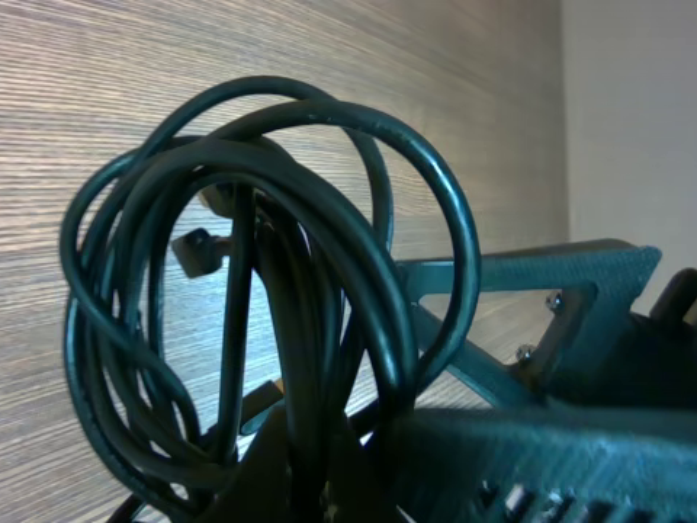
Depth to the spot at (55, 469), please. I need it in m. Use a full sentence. Measured from the camera, the spot at (55, 469) is 0.201 m away.
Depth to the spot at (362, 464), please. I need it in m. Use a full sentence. Measured from the camera, the spot at (362, 464) is 0.069 m away.
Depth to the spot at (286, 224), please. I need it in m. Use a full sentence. Measured from the camera, the spot at (286, 224) is 0.103 m away.
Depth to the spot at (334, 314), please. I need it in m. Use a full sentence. Measured from the camera, the spot at (334, 314) is 0.098 m away.
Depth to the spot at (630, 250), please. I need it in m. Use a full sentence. Measured from the camera, the spot at (630, 250) is 0.137 m away.
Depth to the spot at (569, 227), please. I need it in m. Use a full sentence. Measured from the camera, the spot at (569, 227) is 0.825 m away.
